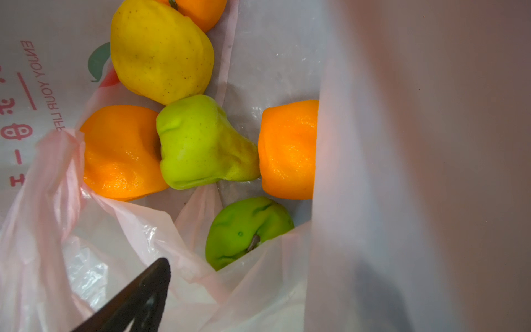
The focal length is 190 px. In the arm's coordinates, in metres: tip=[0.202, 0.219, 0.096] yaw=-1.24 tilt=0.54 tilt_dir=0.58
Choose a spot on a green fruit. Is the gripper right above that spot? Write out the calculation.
Green fruit: pixel (255, 219)
Spot straight below the gripper: (261, 253)
Error right in the picture ~ -0.005 m
Error up in the picture ~ 0.016 m
Picture right, in the arm's axes = (cos(yaw), sin(yaw)) = (cos(-1.24), sin(-1.24)) = (0.325, -0.946)
Picture up, in the arm's axes = (-sin(yaw), cos(yaw)) = (0.946, 0.325)
Move = error right * picture right + error up * picture up = -0.005 * (0.325, -0.946) + 0.016 * (0.946, 0.325) = (0.014, 0.010) m
New position = tip + move = (0.202, 0.219) + (0.014, 0.010) = (0.216, 0.229) m
Length of the move = sqrt(0.014**2 + 0.010**2) = 0.017 m
Lined up (within 0.02 m)? 0.017 < 0.02, so yes
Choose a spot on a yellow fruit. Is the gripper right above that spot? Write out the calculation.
Yellow fruit: pixel (161, 47)
Spot straight below the gripper: (261, 253)
Error right in the picture ~ -0.070 m
Error up in the picture ~ 0.126 m
Picture right, in the arm's axes = (cos(yaw), sin(yaw)) = (cos(-1.24), sin(-1.24)) = (0.325, -0.946)
Picture up, in the arm's axes = (-sin(yaw), cos(yaw)) = (0.946, 0.325)
Move = error right * picture right + error up * picture up = -0.070 * (0.325, -0.946) + 0.126 * (0.946, 0.325) = (0.096, 0.107) m
New position = tip + move = (0.202, 0.219) + (0.096, 0.107) = (0.298, 0.326) m
Length of the move = sqrt(0.096**2 + 0.107**2) = 0.144 m
Lined up (within 0.02 m)? 0.144 >= 0.02, so no
